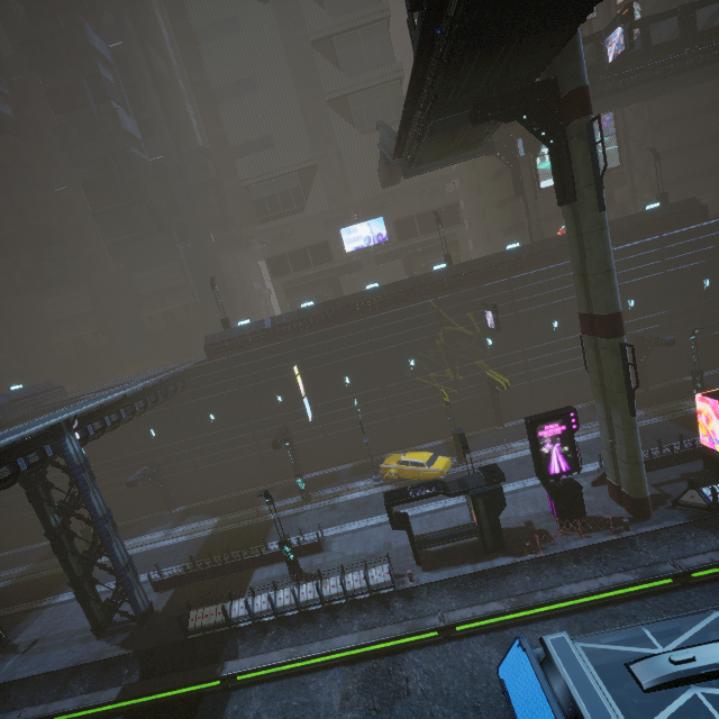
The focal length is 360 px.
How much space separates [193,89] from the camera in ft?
140

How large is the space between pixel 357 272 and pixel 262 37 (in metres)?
27.0

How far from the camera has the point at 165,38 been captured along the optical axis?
167ft

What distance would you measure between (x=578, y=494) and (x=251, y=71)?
164 ft

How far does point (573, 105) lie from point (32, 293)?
5401 centimetres

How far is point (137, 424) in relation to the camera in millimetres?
31219

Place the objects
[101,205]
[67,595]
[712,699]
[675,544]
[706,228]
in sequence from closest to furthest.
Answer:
[712,699], [675,544], [67,595], [706,228], [101,205]

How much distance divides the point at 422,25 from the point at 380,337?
68.2 ft

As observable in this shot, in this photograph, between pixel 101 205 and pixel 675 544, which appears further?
pixel 101 205

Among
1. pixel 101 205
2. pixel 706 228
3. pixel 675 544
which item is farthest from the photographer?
pixel 101 205

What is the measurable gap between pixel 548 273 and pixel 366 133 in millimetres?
27027

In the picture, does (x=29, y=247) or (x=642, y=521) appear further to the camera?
(x=29, y=247)

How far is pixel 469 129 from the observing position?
17812 millimetres

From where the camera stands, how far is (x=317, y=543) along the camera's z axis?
21.3 m

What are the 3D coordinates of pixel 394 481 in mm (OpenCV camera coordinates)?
(2633, 9070, 26750)

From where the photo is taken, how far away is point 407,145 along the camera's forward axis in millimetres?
18938

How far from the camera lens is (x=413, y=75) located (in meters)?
13.2

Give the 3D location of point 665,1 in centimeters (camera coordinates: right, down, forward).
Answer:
(3002, -3508, 3525)

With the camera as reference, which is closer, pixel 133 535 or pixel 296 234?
pixel 133 535

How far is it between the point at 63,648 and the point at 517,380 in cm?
3424

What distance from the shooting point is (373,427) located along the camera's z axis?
31109mm

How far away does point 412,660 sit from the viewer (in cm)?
1496

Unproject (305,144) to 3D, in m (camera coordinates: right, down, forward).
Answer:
(-6.22, -24.55, 41.03)
